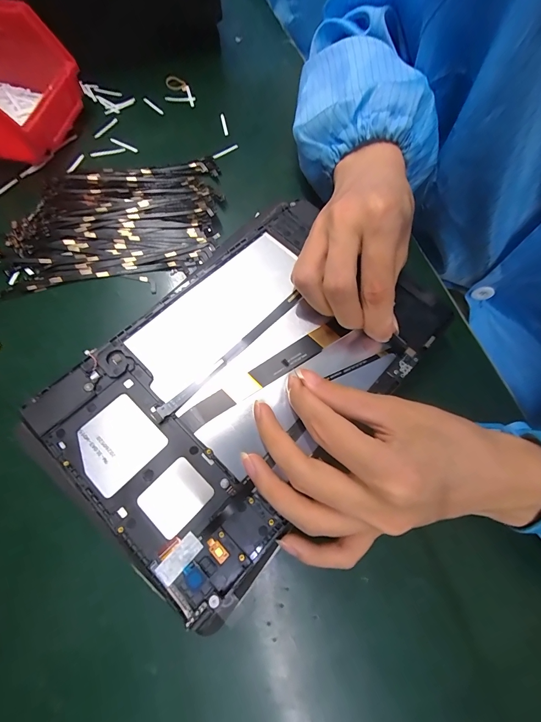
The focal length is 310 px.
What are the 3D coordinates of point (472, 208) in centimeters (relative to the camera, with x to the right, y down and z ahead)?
(16.7, -12.7, 25.9)

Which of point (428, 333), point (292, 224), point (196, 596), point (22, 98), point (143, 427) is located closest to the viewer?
point (196, 596)

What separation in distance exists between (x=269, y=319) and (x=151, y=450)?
10.7cm

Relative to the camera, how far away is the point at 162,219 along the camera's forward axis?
0.854ft

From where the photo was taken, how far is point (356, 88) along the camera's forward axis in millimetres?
251

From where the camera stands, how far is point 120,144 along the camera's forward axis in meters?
0.30

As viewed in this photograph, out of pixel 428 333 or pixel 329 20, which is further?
pixel 329 20

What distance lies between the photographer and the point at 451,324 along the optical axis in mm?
215

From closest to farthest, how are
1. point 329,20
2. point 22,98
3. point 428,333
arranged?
point 428,333 → point 329,20 → point 22,98

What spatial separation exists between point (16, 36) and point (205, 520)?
1.469 ft

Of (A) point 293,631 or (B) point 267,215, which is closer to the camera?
(A) point 293,631

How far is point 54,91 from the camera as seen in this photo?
277 millimetres

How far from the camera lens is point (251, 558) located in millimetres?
156

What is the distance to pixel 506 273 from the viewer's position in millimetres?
279

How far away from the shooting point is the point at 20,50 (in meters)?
0.30

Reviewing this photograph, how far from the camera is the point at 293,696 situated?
0.15 meters

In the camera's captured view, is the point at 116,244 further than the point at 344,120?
Yes

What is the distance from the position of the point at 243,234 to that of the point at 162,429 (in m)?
0.15

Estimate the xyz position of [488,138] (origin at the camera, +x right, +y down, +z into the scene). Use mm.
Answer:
(152, -155, 218)

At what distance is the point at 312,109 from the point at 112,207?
0.19 metres

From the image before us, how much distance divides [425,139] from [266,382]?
0.21 metres

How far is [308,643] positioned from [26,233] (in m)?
0.34

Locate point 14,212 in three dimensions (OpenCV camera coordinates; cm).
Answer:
(-22.0, -12.8, 26.8)
